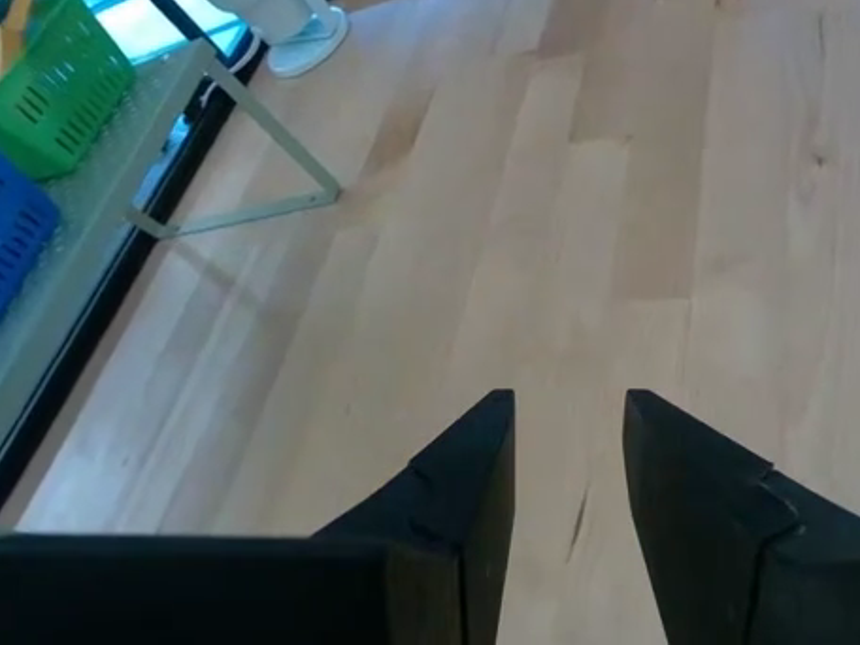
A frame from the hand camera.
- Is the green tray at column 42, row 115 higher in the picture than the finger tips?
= Yes.
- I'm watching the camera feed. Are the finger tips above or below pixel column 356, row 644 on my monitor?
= Above.
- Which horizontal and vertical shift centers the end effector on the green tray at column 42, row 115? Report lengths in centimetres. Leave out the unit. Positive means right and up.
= -28.0, 4.3
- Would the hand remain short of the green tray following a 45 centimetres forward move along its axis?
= No.
